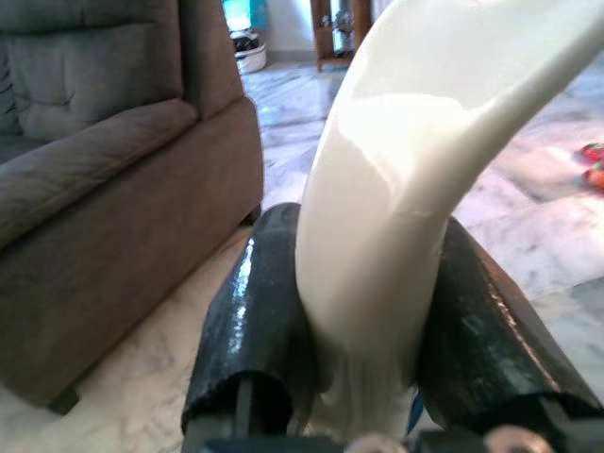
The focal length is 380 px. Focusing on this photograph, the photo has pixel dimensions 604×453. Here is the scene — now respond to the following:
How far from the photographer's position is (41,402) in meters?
0.83

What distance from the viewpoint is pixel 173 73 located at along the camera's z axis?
93.1 centimetres

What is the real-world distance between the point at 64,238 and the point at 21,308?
0.17 meters

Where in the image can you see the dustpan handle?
(416, 179)

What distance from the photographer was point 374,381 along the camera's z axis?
69 millimetres

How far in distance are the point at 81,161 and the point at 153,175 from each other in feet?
0.49

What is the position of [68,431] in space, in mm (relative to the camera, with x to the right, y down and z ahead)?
(-530, 481, 871)

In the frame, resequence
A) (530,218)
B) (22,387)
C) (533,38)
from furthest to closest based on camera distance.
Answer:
1. (530,218)
2. (22,387)
3. (533,38)

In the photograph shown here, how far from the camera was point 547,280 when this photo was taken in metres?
0.99

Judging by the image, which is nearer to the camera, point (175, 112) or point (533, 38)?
point (533, 38)

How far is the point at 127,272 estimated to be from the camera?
0.90 m

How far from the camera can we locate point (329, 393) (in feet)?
0.23

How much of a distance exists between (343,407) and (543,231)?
1.29 metres

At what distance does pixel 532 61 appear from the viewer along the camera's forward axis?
0.233 feet

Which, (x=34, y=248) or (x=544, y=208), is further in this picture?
(x=544, y=208)

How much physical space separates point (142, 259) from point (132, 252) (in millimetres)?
32

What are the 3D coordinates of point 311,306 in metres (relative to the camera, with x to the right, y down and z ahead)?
(0.002, 0.015, 0.068)

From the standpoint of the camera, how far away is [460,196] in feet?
0.28
